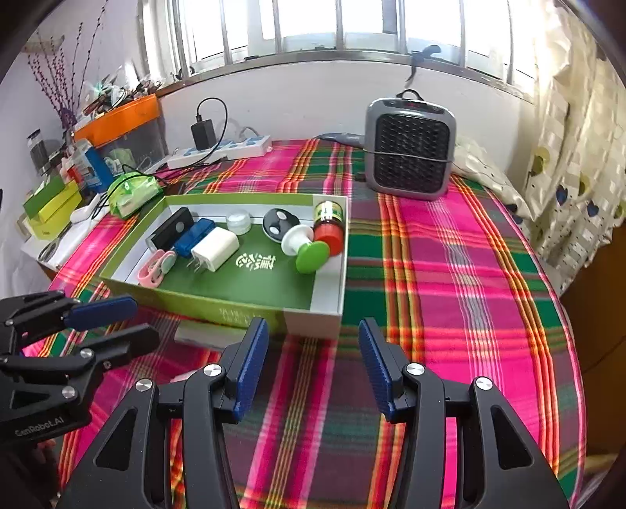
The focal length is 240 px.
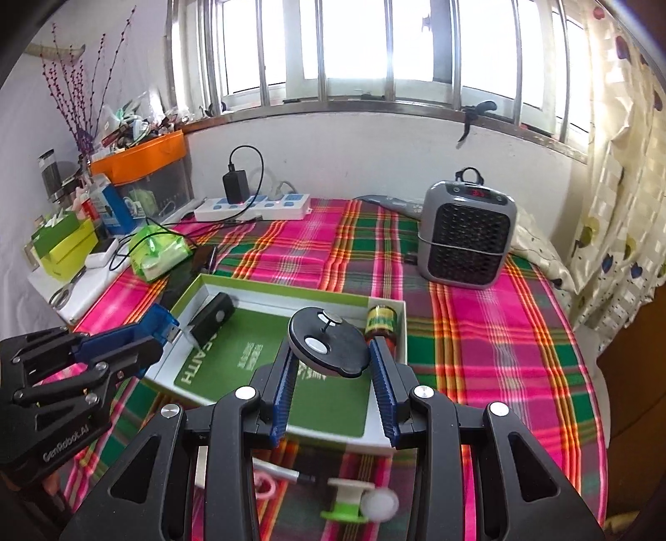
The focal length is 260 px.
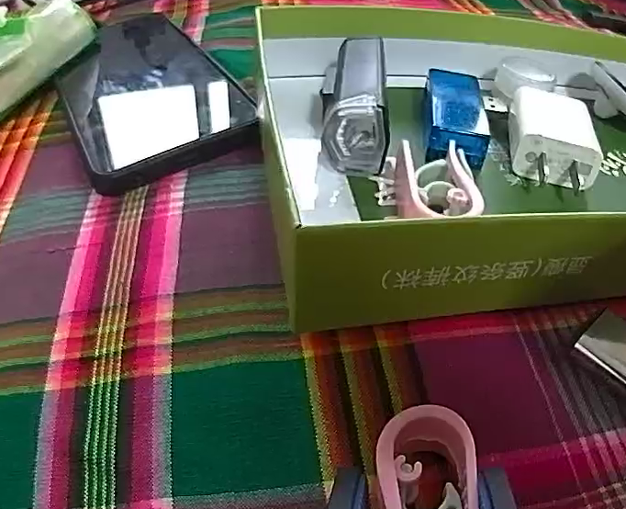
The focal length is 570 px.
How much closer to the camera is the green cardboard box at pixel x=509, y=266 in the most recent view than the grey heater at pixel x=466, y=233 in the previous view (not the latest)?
12.2 centimeters.

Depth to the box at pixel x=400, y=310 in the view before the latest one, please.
25.1 centimeters.

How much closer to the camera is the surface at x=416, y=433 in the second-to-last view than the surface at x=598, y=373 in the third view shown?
7.6 centimeters.

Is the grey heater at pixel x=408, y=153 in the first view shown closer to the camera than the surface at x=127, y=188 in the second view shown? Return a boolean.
True

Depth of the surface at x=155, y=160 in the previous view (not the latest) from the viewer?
44.5 centimeters.

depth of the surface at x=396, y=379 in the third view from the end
7.1 centimeters.

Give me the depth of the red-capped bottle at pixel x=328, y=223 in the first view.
22.1 centimeters.

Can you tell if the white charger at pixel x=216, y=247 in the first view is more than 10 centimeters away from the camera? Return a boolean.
True

